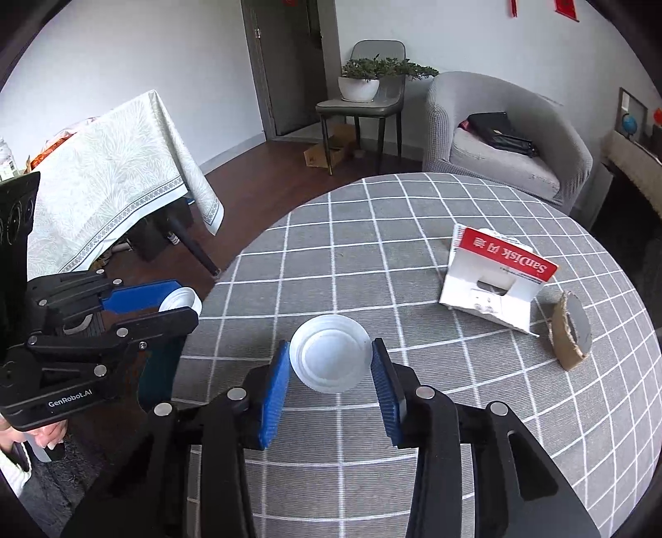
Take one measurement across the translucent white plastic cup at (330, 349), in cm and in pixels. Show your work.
Real size ~ 4.1 cm
Endpoints: (330, 314), (330, 393)
Apparent size = 393 - 314 = 79 px
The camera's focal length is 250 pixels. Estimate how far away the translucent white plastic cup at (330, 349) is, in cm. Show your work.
Depth = focal length * real size / apparent size = 250 * 4.1 / 79 = 13.0 cm
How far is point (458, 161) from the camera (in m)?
0.789
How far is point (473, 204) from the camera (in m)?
0.242
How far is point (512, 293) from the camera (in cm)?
15.6
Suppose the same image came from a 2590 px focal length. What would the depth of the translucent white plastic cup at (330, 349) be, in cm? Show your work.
Depth = focal length * real size / apparent size = 2590 * 4.1 / 79 = 134.4 cm
